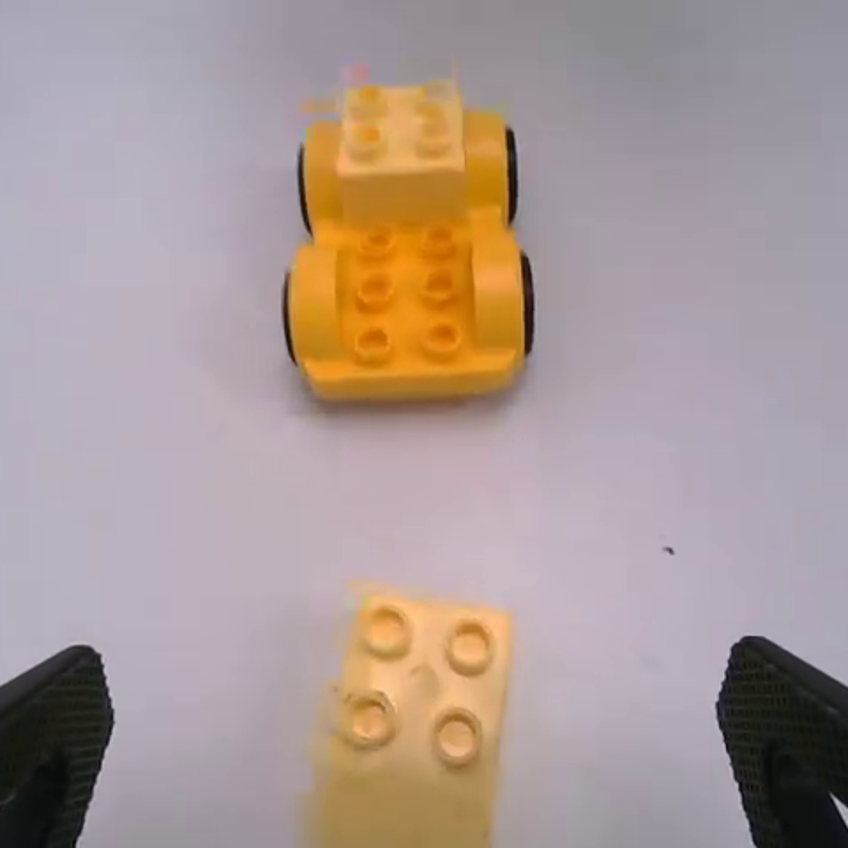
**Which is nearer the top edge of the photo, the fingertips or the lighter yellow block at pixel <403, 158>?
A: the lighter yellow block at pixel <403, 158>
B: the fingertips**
A

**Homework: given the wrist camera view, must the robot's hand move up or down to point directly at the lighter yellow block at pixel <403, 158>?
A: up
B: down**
A

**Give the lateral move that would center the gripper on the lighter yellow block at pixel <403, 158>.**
left: 0.3 centimetres

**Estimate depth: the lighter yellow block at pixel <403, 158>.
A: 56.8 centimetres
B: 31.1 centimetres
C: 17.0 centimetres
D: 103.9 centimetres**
C

